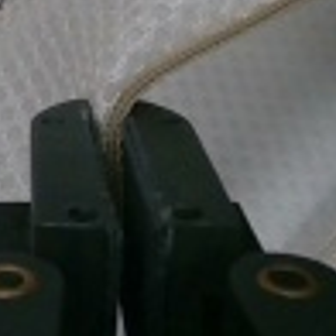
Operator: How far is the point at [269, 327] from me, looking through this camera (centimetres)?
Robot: 6.8 cm
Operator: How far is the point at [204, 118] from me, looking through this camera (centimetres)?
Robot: 13.3 cm
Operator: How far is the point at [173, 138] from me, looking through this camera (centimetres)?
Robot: 9.5 cm
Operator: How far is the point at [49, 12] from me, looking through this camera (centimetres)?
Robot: 14.9 cm
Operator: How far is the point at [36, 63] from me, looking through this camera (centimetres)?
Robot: 14.0 cm
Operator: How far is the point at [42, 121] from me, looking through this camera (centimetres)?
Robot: 9.8 cm
